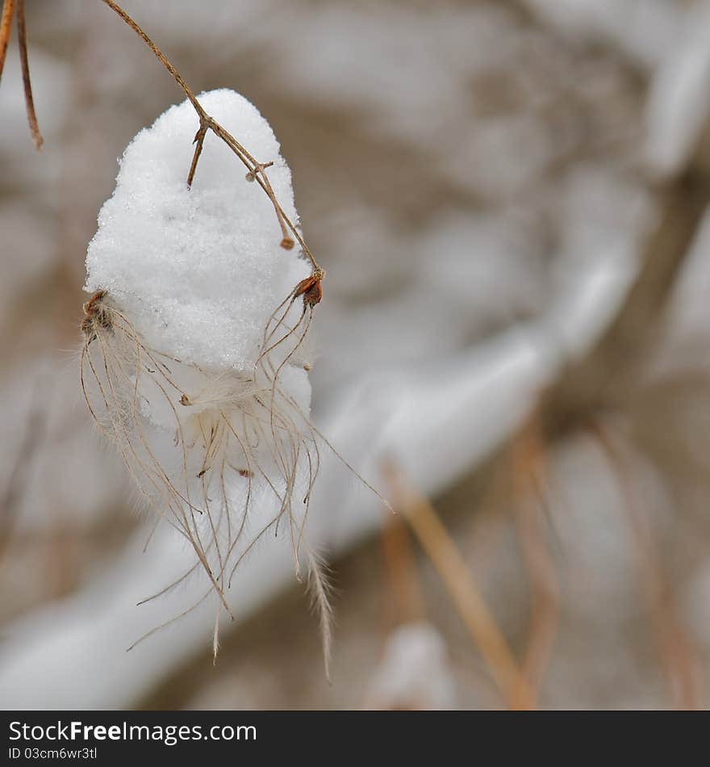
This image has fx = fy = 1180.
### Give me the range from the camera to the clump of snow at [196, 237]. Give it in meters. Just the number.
0.144

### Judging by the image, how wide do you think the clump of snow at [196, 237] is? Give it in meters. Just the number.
0.026

